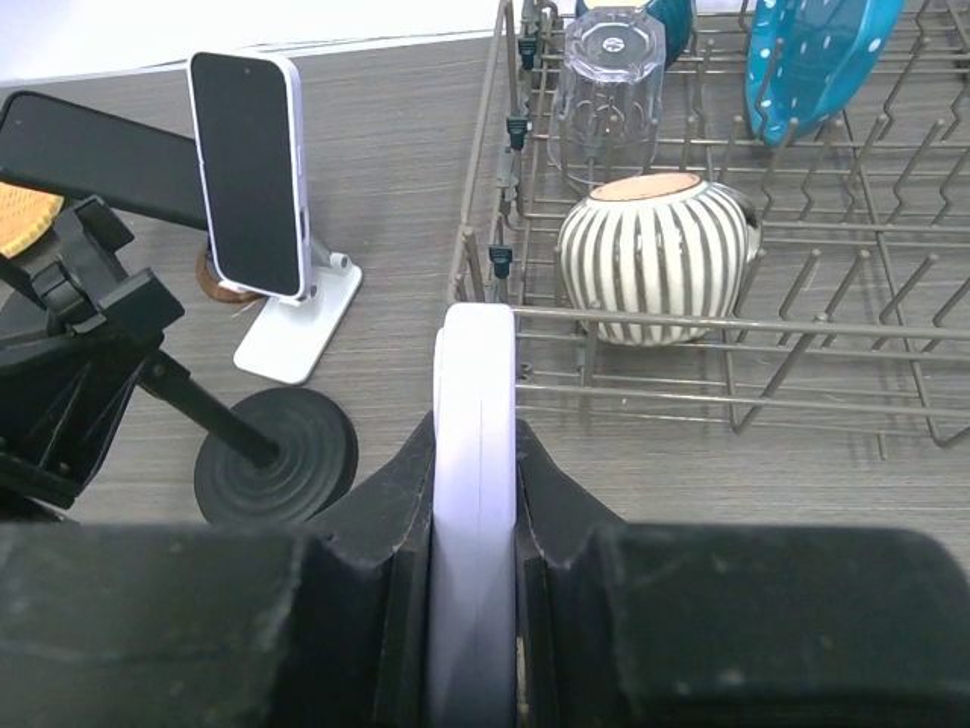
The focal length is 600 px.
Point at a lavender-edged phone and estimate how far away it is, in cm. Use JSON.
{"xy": [473, 440], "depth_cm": 8.9}
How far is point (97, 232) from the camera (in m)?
0.25
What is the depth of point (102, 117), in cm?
40.7
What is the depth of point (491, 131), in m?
0.54
